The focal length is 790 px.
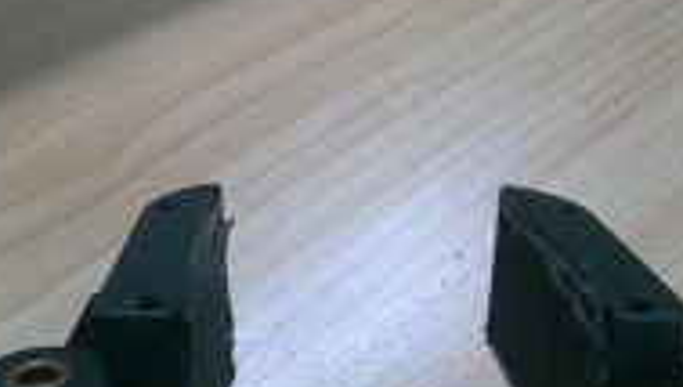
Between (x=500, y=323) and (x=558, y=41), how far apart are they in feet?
0.479

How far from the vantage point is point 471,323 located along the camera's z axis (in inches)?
6.98

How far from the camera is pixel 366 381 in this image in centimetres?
16.5

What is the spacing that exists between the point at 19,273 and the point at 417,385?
0.089m

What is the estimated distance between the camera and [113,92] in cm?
20.1

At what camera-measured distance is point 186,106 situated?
0.664 feet

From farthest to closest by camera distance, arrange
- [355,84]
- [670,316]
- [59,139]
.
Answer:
[355,84] > [59,139] > [670,316]

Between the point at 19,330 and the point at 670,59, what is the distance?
0.197 m

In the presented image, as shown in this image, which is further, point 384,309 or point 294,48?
point 294,48

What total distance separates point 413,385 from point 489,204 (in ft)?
0.180

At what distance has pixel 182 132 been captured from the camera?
0.197m

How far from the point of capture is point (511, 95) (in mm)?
223

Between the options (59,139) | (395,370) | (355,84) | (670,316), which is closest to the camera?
(670,316)

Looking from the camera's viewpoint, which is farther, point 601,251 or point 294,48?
point 294,48

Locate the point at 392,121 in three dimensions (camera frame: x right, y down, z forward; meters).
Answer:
(0.013, -0.019, 0.210)

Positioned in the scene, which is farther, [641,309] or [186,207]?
[186,207]

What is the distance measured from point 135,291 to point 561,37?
18.9 cm

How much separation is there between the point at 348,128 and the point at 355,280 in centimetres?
4.5

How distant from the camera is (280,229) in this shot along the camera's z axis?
18.4cm

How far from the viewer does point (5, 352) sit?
0.512 feet

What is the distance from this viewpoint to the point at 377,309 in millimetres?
176

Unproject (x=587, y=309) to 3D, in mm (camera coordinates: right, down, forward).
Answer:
(26, 12, 84)

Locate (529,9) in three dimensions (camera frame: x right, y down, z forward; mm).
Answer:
(57, -55, 247)
